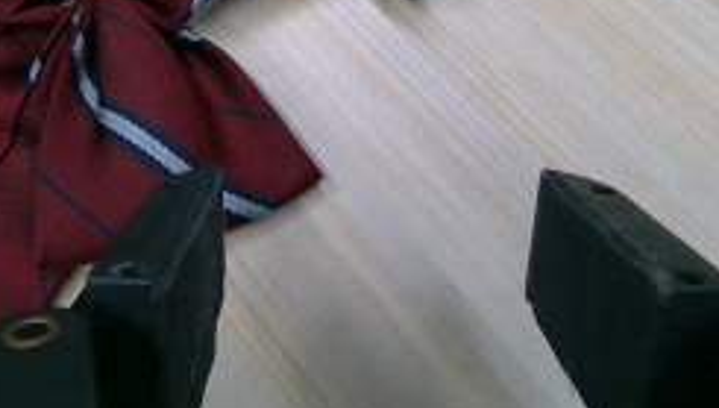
- how far is the spot at pixel (564, 89) from the spot at pixel (397, 283) in real life
(Unit: millimetres) Number only.
= 60
- Could you estimate how far the spot at pixel (559, 83) is from the camera? (Unit: millimetres) Number only.
= 148
- What's the depth to the spot at pixel (397, 283)? (Unit: millimetres) Number only.
= 131
- For this image, is the spot at pixel (309, 142) less than 180 millimeters away from the camera? Yes or no?
= yes
